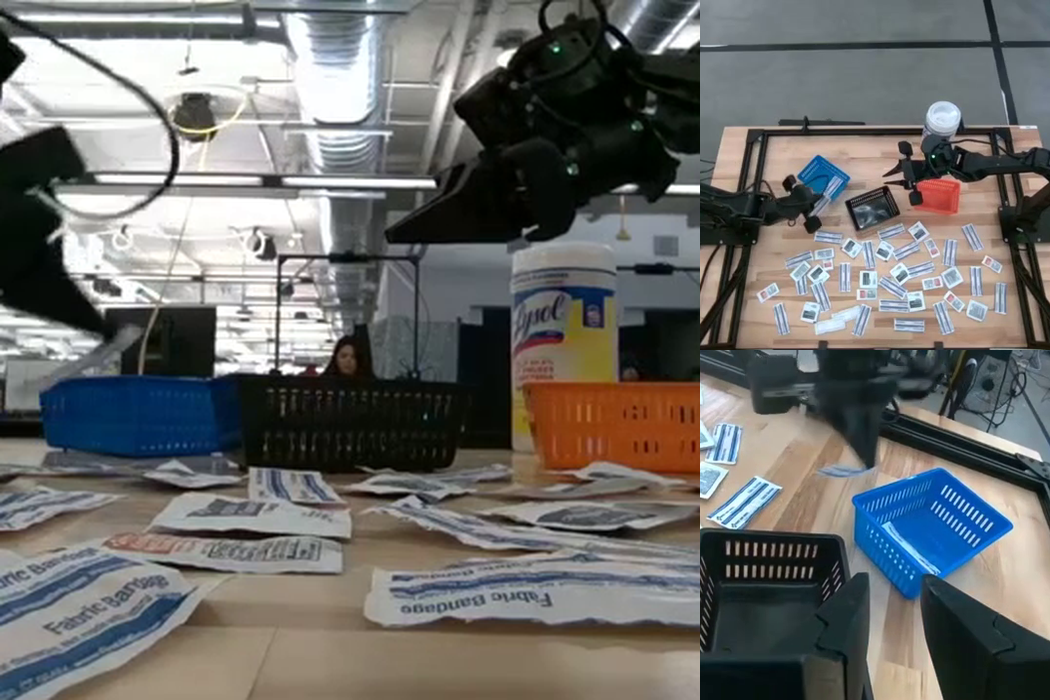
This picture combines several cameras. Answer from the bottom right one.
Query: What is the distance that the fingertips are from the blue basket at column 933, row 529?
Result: Roughly 30.0 centimetres.
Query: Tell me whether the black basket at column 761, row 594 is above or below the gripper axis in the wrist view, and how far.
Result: Down by 9.3 centimetres.
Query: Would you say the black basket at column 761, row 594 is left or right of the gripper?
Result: Left.
